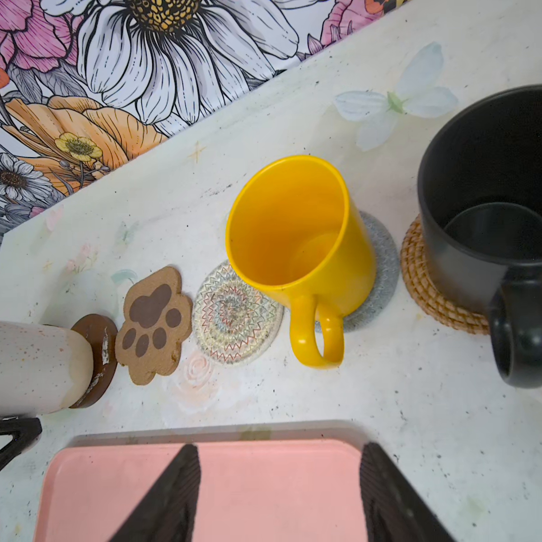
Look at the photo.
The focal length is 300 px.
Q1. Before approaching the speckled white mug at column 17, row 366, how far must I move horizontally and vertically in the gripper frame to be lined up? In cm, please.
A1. Aligning the claw with the speckled white mug at column 17, row 366 in the tool frame takes 24.4 cm to the left and 10.4 cm down.

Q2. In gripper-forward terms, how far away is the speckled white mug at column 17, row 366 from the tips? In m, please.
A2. Ignoring sideways offset, the speckled white mug at column 17, row 366 is ahead of the fingertips along the gripper's pointing direction by 0.166 m.

